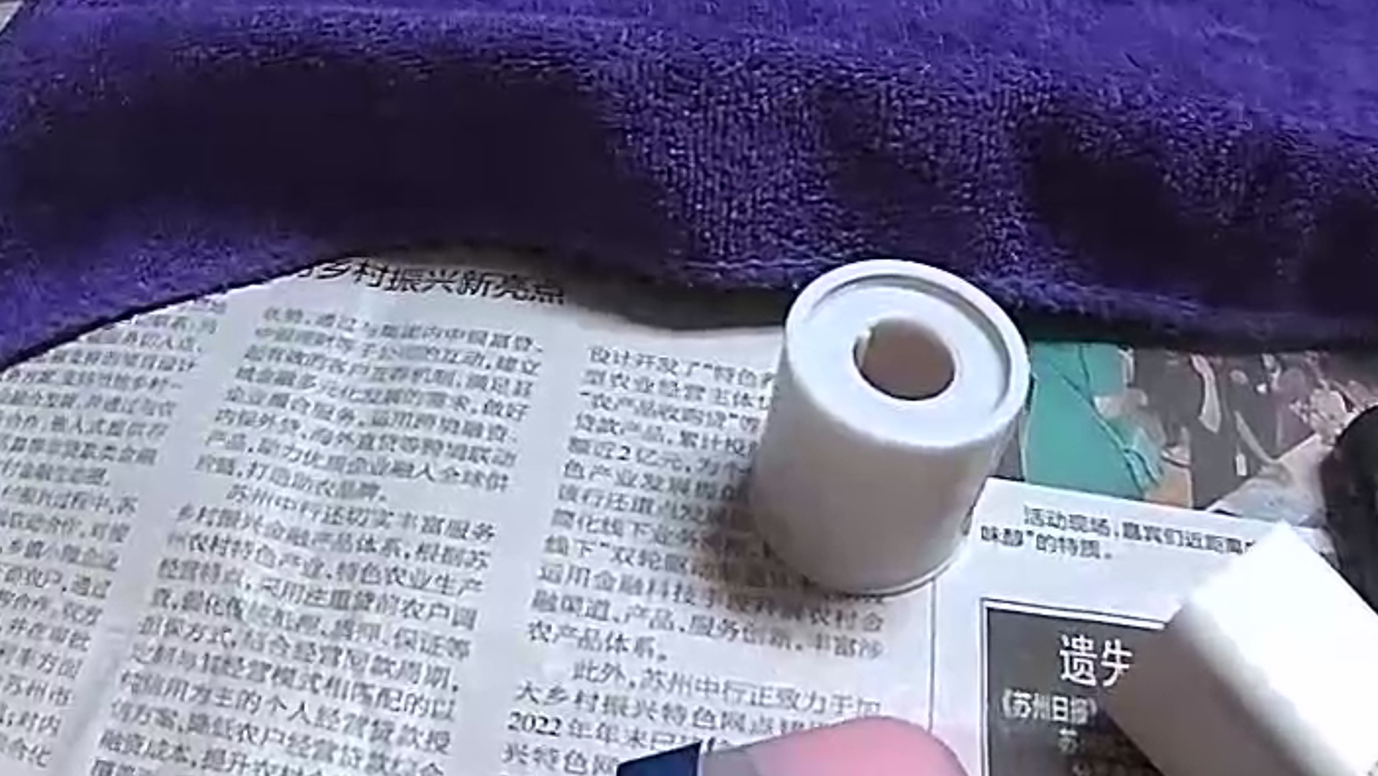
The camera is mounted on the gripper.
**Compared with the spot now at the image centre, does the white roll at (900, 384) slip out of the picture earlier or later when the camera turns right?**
Later.

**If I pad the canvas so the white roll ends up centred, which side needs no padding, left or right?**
Left.

